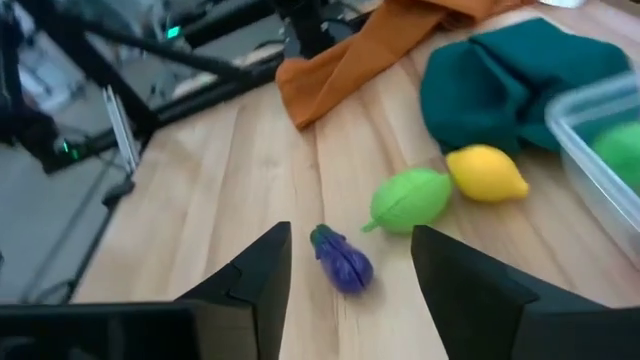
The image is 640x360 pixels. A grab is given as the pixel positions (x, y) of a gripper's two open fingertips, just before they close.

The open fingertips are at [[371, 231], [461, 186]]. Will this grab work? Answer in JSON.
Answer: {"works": false, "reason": "slips"}

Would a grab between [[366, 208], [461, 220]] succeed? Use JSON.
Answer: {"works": true}

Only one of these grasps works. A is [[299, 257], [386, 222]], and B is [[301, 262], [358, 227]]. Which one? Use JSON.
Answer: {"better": "B", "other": "blocked"}

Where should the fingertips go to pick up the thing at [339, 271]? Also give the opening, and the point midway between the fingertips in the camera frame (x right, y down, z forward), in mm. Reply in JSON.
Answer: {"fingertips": [[306, 245], [385, 285]], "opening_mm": 85, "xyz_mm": [22, 69, 276]}

